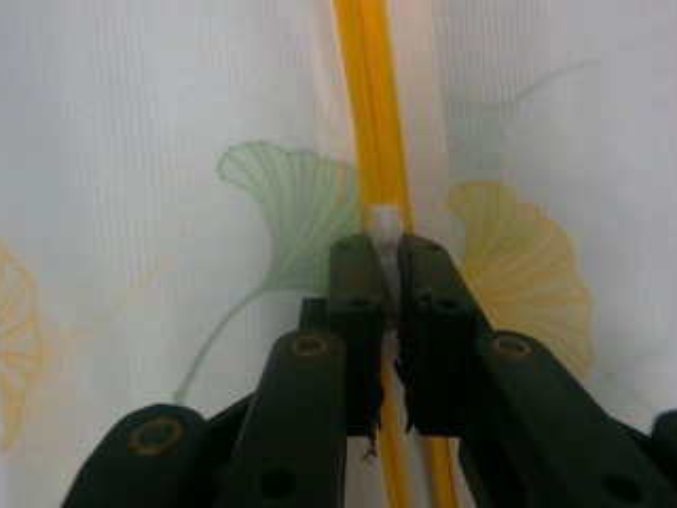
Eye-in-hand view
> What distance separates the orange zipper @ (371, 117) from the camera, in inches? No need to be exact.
4 in
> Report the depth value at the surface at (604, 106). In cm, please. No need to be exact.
12 cm
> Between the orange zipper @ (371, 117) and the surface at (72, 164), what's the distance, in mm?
76 mm
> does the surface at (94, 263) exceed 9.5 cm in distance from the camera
Yep
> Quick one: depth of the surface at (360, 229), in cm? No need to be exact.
11 cm
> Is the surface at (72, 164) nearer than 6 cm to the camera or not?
Nope
